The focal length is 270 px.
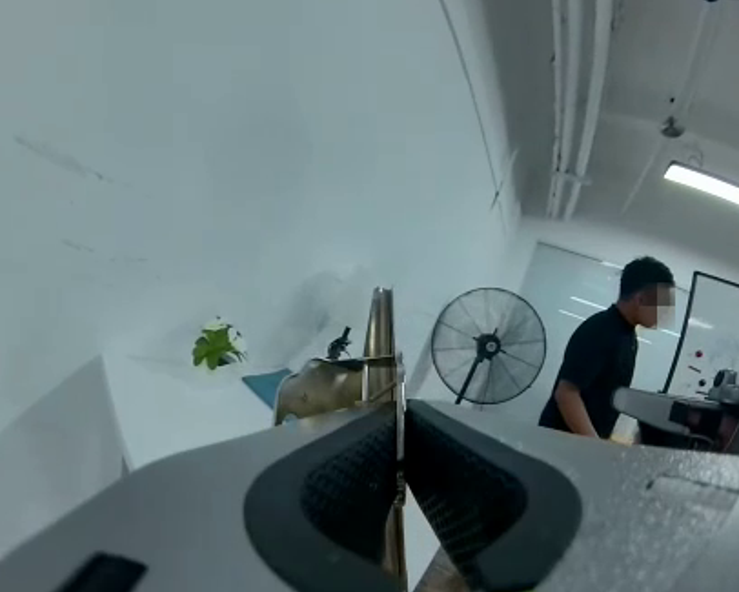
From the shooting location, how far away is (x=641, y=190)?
7.340ft

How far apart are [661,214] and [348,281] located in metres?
3.819

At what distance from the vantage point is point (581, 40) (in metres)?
0.886

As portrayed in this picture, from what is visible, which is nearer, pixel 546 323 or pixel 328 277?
pixel 328 277

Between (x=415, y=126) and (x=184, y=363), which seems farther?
(x=415, y=126)

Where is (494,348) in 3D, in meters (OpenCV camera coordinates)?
(0.796, 0.358, 1.667)

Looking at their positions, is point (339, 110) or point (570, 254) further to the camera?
point (570, 254)

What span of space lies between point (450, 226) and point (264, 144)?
114.3 centimetres

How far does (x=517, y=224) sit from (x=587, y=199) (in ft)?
3.178

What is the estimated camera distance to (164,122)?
1.280 ft

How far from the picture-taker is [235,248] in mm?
608

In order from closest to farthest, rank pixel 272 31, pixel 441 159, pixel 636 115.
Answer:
pixel 272 31 < pixel 441 159 < pixel 636 115

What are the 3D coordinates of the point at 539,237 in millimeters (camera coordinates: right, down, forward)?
(2009, -659, 2822)

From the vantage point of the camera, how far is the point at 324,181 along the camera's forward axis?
72.3 centimetres

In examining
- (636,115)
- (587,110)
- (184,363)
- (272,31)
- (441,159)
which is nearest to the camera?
(272,31)

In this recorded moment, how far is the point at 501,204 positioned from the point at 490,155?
0.679 m

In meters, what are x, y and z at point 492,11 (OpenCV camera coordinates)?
(0.685, -1.684, 1.018)

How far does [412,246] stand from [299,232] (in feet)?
2.038

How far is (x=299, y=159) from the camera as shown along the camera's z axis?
636mm

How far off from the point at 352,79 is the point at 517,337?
171.2cm

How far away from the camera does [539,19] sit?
1.366 metres

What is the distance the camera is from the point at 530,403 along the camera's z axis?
8.451 ft

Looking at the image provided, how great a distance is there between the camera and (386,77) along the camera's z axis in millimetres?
717
